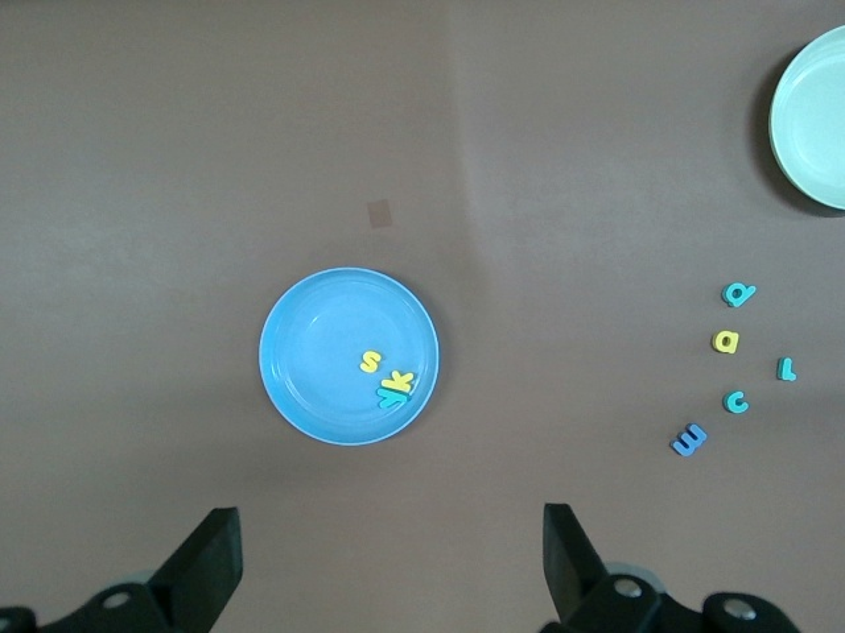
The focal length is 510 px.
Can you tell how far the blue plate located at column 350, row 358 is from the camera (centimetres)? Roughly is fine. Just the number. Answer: 58
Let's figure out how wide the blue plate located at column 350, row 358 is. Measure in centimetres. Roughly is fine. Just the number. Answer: 20
